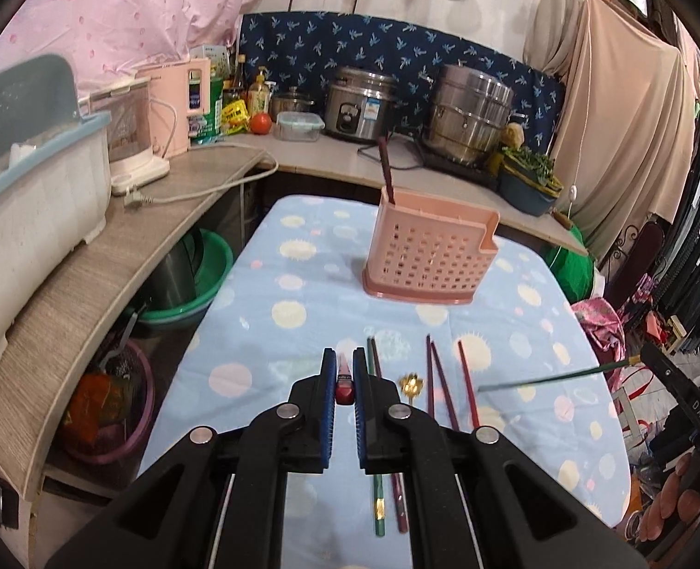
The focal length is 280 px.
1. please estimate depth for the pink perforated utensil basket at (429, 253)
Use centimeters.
Around 36.3 centimeters
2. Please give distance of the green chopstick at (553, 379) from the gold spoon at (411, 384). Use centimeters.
Around 24.8 centimeters
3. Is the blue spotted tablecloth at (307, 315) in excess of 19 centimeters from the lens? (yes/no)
Yes
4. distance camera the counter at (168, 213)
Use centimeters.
Around 36.8 centimeters
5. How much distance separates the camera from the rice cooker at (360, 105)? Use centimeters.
Around 77.6 centimeters
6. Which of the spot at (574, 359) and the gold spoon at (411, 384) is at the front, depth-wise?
The gold spoon at (411, 384)
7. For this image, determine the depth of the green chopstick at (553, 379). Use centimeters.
Around 33.8 centimeters
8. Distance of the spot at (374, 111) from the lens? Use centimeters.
Around 79.9 centimeters
